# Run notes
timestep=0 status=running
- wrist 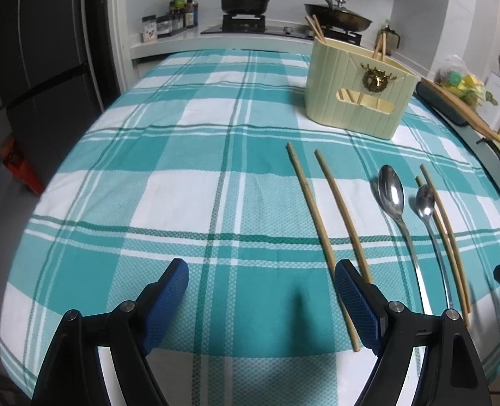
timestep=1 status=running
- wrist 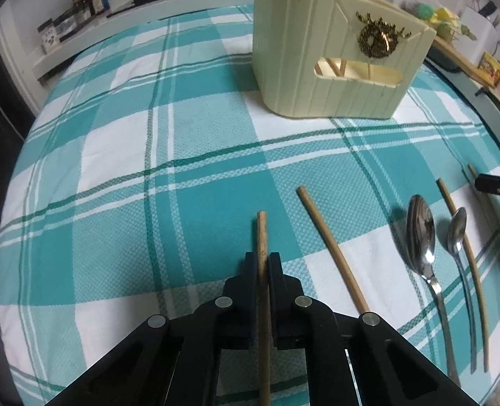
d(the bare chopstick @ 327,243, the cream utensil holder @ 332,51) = 14cm
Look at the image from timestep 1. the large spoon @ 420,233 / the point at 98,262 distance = 24cm
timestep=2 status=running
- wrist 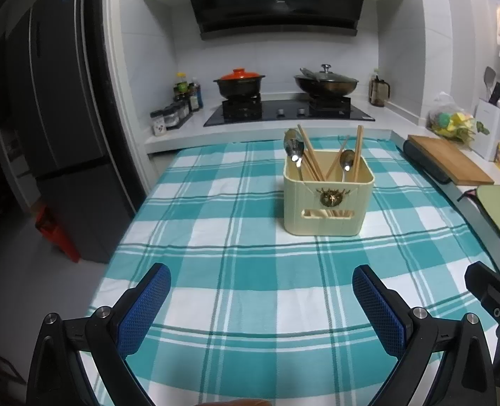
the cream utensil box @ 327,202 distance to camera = 35cm
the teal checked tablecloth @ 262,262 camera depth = 37cm
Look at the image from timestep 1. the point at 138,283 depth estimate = 12cm
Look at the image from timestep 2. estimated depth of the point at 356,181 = 41cm
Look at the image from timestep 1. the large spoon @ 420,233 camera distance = 12cm
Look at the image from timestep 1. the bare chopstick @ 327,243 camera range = 14cm
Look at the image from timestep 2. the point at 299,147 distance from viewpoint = 41cm
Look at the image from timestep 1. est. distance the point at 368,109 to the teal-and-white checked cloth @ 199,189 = 18cm
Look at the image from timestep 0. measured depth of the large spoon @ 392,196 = 20cm
